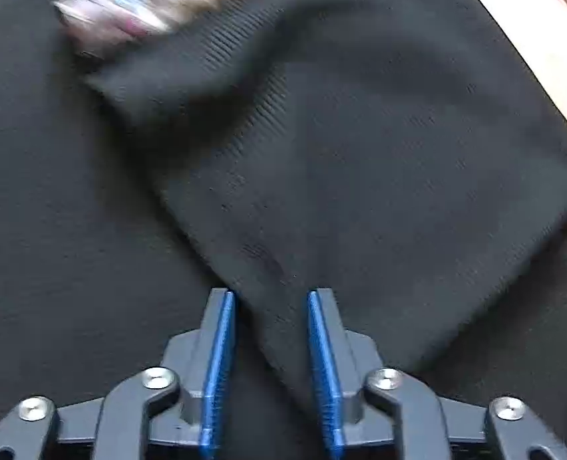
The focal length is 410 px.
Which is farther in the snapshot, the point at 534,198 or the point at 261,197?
the point at 534,198

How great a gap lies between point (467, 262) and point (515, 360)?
47 mm

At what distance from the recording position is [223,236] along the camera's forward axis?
0.412 ft

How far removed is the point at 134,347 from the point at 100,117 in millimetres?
78

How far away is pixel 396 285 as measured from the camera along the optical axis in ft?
0.45

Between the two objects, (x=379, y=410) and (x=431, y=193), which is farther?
(x=431, y=193)

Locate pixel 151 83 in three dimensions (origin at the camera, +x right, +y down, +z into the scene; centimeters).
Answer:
(-4.7, -5.1, 13.2)

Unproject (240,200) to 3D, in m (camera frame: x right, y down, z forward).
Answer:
(-0.014, -0.009, 0.130)

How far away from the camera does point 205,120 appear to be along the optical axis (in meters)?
0.13

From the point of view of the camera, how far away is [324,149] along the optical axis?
0.15 metres

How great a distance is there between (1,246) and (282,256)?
0.09 meters

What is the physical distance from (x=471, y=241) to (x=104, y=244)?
13.1 cm

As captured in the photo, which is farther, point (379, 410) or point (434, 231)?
point (434, 231)

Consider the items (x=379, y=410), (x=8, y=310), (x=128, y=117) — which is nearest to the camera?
(x=379, y=410)

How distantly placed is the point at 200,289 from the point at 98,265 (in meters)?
0.03

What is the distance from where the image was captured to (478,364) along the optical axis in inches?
5.36

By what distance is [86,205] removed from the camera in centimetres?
11.6

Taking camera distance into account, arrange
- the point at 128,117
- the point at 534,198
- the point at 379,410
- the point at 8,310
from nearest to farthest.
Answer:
the point at 379,410 → the point at 8,310 → the point at 128,117 → the point at 534,198

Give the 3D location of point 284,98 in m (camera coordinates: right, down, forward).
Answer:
(0.001, -0.049, 0.146)

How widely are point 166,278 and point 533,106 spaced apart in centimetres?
20.2

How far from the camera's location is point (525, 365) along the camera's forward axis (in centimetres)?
14.0

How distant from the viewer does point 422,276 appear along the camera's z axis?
0.14 meters

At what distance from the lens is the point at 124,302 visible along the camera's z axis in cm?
11.1
